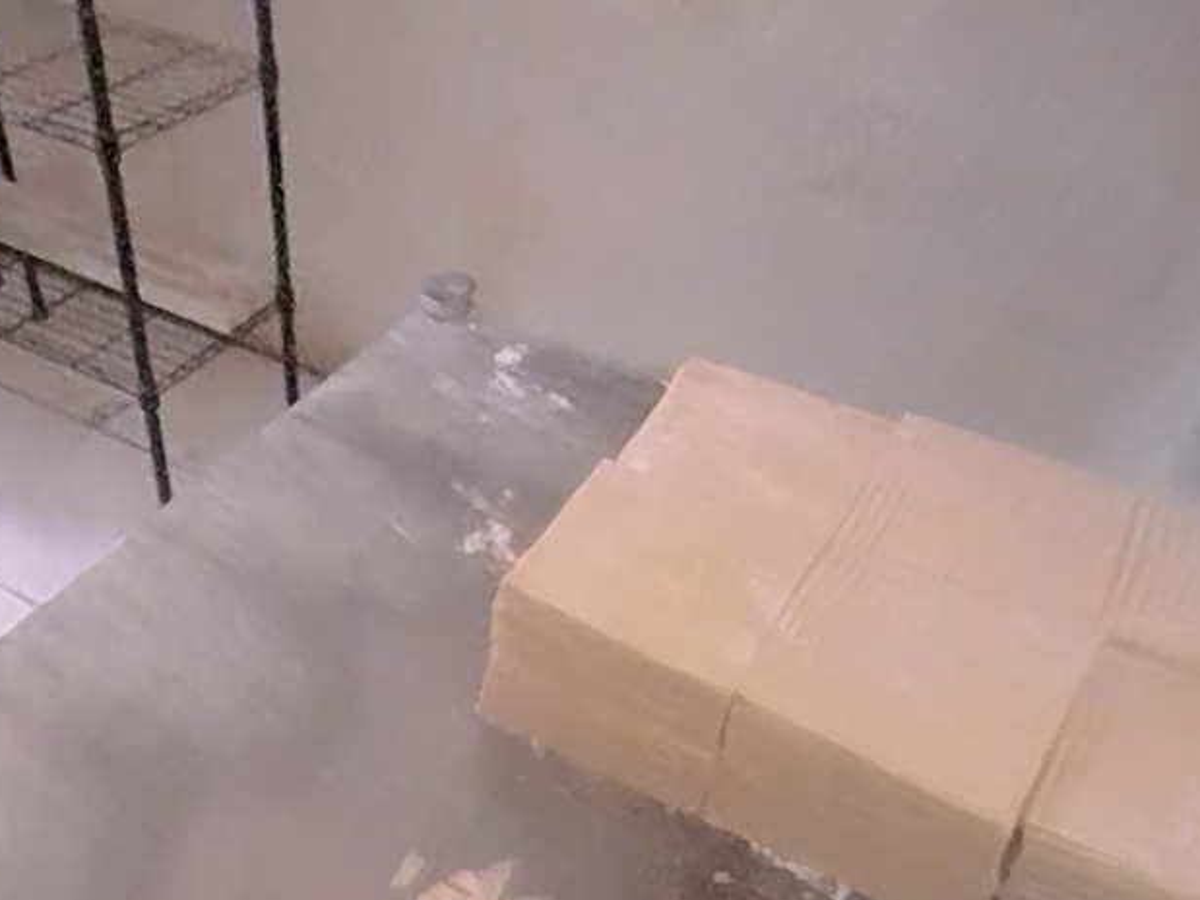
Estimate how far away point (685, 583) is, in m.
0.385
